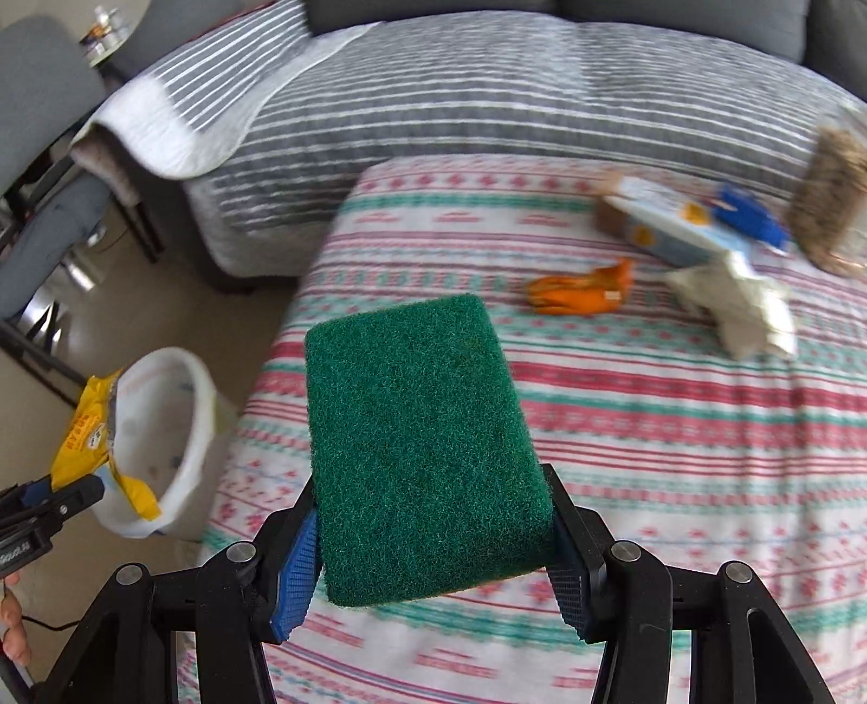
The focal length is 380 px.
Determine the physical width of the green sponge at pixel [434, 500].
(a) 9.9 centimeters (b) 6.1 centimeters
b
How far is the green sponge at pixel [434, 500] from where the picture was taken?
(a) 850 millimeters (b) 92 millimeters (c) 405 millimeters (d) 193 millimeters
b
